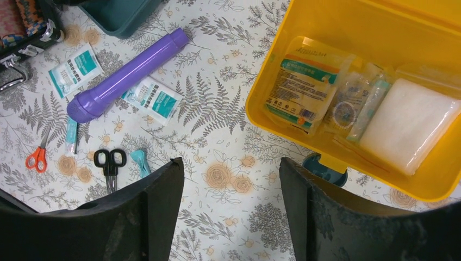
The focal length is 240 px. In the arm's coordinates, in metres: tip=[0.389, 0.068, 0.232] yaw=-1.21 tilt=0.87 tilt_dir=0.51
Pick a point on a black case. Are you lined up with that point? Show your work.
Black case: at (37, 43)
Where the gripper would land if lowered vertically: (257, 141)
Gap right in the image ≈ -0.371 m
Gap up in the image ≈ 0.168 m
Image right, in the arm's axes = (cos(yaw), sin(yaw)) = (cos(-1.21), sin(-1.21)) = (0.353, -0.936)
Image up, in the arm's axes = (-sin(yaw), cos(yaw)) = (0.936, 0.353)
Move = gap right × image right + gap up × image up = -0.371 × (0.353, -0.936) + 0.168 × (0.936, 0.353) = (0.026, 0.407) m
Target = tip + move = (0.389, 0.068) + (0.026, 0.407) = (0.415, 0.475) m
Distance to move = √(0.026² + 0.407²) = 0.408 m
Lined up (within 0.02 m)? 0.408 ≥ 0.02, so no
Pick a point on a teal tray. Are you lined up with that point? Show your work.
Teal tray: at (119, 16)
Where the gripper would land if lowered vertically: (257, 141)
Gap right in the image ≈ -0.237 m
Gap up in the image ≈ 0.217 m
Image right, in the arm's axes = (cos(yaw), sin(yaw)) = (cos(-1.21), sin(-1.21)) = (0.353, -0.936)
Image up, in the arm's axes = (-sin(yaw), cos(yaw)) = (0.936, 0.353)
Move = gap right × image right + gap up × image up = -0.237 × (0.353, -0.936) + 0.217 × (0.936, 0.353) = (0.119, 0.298) m
Target = tip + move = (0.389, 0.068) + (0.119, 0.298) = (0.508, 0.366) m
Distance to move = √(0.119² + 0.298²) = 0.321 m
Lined up (within 0.02 m)? 0.321 ≥ 0.02, so no
